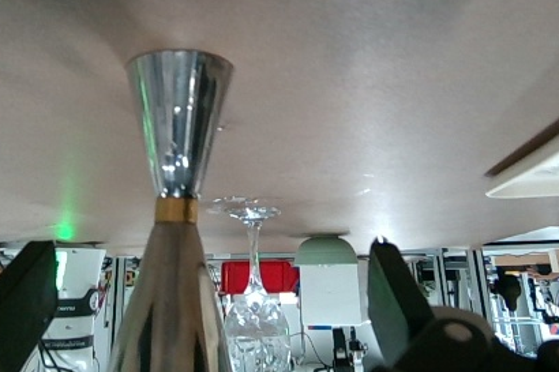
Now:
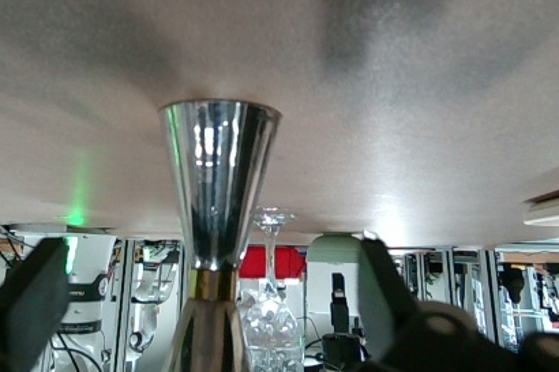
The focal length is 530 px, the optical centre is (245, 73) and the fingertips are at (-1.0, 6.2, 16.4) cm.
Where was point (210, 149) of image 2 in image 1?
[170, 93]
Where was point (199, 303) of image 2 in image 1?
[164, 226]
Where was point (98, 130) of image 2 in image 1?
[75, 94]
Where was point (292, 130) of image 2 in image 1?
[256, 87]
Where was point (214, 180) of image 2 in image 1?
[176, 122]
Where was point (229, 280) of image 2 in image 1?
[190, 205]
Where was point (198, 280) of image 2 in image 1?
[163, 207]
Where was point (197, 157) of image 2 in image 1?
[160, 102]
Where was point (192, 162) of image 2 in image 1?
[156, 108]
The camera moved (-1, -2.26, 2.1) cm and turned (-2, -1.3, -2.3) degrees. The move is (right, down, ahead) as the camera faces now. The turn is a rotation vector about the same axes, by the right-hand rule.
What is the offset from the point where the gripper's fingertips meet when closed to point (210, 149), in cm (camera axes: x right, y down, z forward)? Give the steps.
Match in image 1: (170, 93)
Lens distortion: small
With the camera's turn undone = (170, 93) rotated by (2, 1.3, 2.3) degrees = (182, 72)
Parallax in y = 72 − 149 = -77 px
Pixels from centre = 72 − 73 = -1 px
Depth = (focal length × move down − pixels from centre × move ahead) ÷ parallax = (530 × (-2.26) − (-1) × 2.1) ÷ (-77) = (-1197.8 − (-2.1)) ÷ (-77) = -1195.7 ÷ (-77) = 15.5 cm
Right of the camera = (x − centre x) × depth ÷ focal length = (210 − 245) × 15.5 ÷ 530 = -1.0 cm
Down from the camera = (y − centre y) × depth ÷ focal length = (149 − 73) × 15.5 ÷ 530 = 2.2 cm
From the fingertips = (right, down, depth) − fingertips = (-1.0, 2.2, 15.5) − (-1.0, 6.2, 16.4) = (0.0, -4.0, -0.9) cm
Between the fingers? no
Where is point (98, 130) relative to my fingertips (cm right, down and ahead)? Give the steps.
Match in image 1: (75, 94)
Lens distortion: small
With the camera's turn undone = (75, 94) rotated by (2, 1.3, 2.3) degrees = (88, 69)
Parallax in y = 69 − 130 = -61 px
Pixels from centre = 69 − 73 = -4 px
Depth = (focal length × move down − pixels from centre × move ahead) ÷ parallax = (530 × (-2.26) − (-4) × 2.1) ÷ (-61) = (-1197.8 − (-8.4)) ÷ (-61) = -1189.4 ÷ (-61) = 19.5 cm
Right of the camera = (x − centre x) × depth ÷ focal length = (98 − 245) × 19.5 ÷ 530 = -5.4 cm
Down from the camera = (y − centre y) × depth ÷ focal length = (130 − 73) × 19.5 ÷ 530 = 2.1 cm
From the fingertips = (right, down, depth) − fingertips = (-5.4, 2.1, 19.5) − (-1.0, 6.2, 16.4) = (-4.4, -4.1, 3.1) cm
Between the fingers? no
